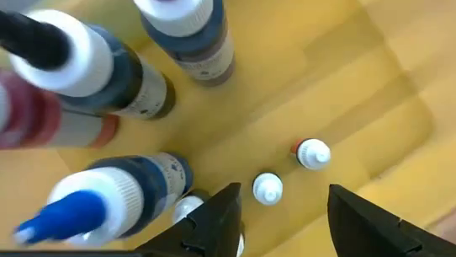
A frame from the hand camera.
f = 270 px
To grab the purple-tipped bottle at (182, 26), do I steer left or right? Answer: Left.
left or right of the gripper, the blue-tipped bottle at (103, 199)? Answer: Left.
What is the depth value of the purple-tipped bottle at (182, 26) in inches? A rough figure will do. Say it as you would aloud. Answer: Four inches.
